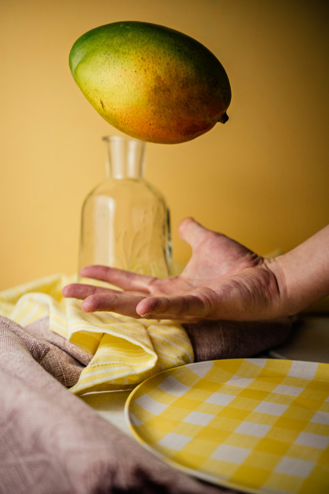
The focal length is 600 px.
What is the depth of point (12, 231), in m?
0.847
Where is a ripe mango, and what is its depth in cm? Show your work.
Position in the image: (150, 80)
Edges: (72, 49), (226, 110)
Apparent size = √((226 − 72)² + (110 − 49)²) = 166 px
Real size ≈ 12.4 cm
Distance from the camera = focal length × real size ÷ apparent size = 600 × 12.4 ÷ 166 = 44.8 cm
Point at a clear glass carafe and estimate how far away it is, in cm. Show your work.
Position in the image: (126, 216)
Edges: (119, 137), (131, 270)
Apparent size = √((131 − 119)² + (270 − 137)²) = 134 px
Real size ≈ 15.4 cm
Distance from the camera = focal length × real size ÷ apparent size = 600 × 15.4 ÷ 134 = 69.0 cm
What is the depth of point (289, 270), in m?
0.564
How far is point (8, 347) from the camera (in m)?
0.437
